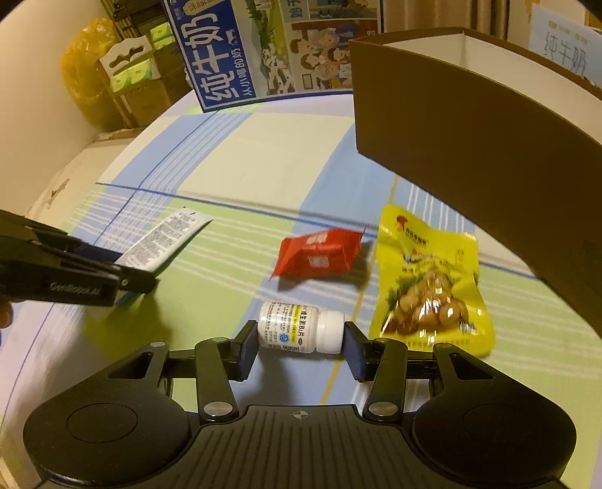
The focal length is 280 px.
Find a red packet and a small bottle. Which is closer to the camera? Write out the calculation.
Red packet: pixel (329, 252), depth ≈ 17.4 cm
Small bottle: pixel (300, 328), depth ≈ 13.3 cm
Depths: 13.3 < 17.4
Closer: small bottle
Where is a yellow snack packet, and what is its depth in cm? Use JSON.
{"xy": [429, 302], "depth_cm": 15.5}
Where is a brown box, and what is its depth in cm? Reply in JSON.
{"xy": [496, 129], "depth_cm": 13.1}
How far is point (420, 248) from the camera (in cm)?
18.8
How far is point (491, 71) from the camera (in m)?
0.253
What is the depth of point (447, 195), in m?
0.207
